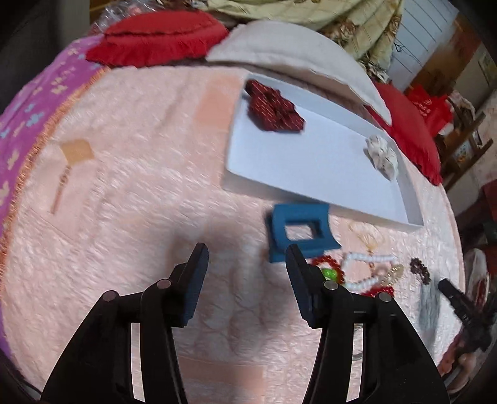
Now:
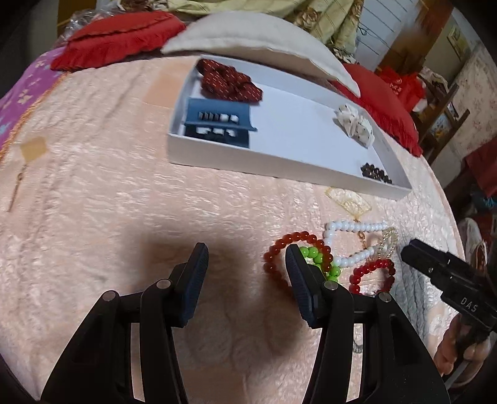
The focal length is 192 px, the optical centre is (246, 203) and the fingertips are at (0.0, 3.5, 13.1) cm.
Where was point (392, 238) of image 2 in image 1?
[397, 273]
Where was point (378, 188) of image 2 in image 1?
[393, 223]
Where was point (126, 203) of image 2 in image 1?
[185, 224]
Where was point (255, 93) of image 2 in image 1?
[298, 122]
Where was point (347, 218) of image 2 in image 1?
[362, 249]
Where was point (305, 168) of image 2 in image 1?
[335, 205]
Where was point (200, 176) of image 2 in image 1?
[249, 206]
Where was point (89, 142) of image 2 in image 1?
[141, 157]
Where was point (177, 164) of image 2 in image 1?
[229, 191]
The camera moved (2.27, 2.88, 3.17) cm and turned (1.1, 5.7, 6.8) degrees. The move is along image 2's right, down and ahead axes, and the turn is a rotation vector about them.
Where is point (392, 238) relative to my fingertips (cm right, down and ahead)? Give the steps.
In image 1: (397, 273)
Lens distortion: too large to triangulate
Depth ≈ 17.2 cm
Right of the camera ≈ 17.0 cm
Down from the camera ≈ 4.1 cm
From the fingertips = (right, down, depth) − fingertips = (17.0, 4.1, 17.2) − (0.0, 3.5, 13.1) = (17.0, 0.6, 4.1) cm
Between the fingers? no
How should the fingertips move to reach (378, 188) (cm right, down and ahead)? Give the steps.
In image 1: (393, 223)
Lens distortion: too large to triangulate
Depth ≈ 20.0 cm
Right of the camera ≈ 16.8 cm
Down from the camera ≈ -1.9 cm
From the fingertips = (right, down, depth) − fingertips = (16.8, -1.9, 20.0) − (0.0, 3.5, 13.1) = (16.8, -5.4, 6.9) cm
Between the fingers? no
